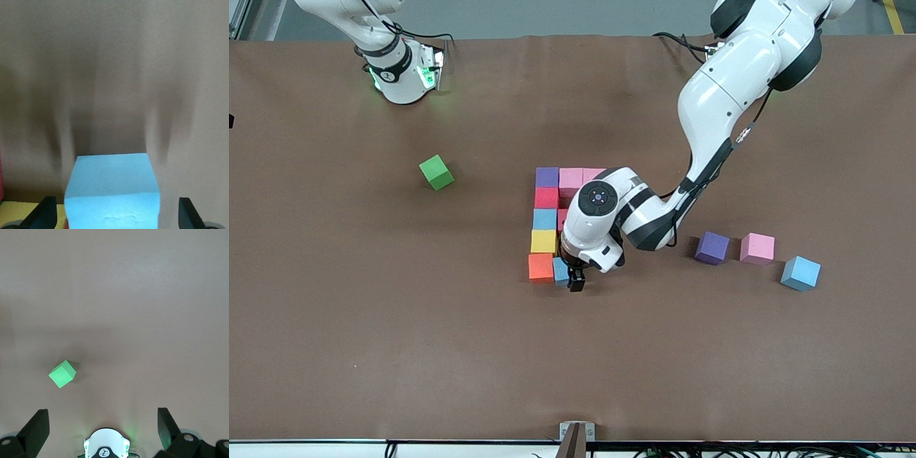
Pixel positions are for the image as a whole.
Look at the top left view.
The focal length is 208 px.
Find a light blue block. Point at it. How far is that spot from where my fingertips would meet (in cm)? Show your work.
Where the fingertips would meet: pixel (117, 209), depth ≈ 16.4 cm
Light blue block: pixel (111, 209), depth ≈ 12.4 cm
Forward = object depth - fingertip depth = 12.4 - 16.4 = -4.0 cm
Right of the fingertips ≈ -0.1 cm
Down from the fingertips ≈ -1.5 cm
Straight-line distance = sqrt(forward^2 + right^2 + down^2) = sqrt((-4.0)^2 + (-0.1)^2 + (-1.5)^2) = 4.3 cm
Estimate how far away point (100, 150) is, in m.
0.176
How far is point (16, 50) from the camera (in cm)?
14.6
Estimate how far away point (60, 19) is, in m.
0.142
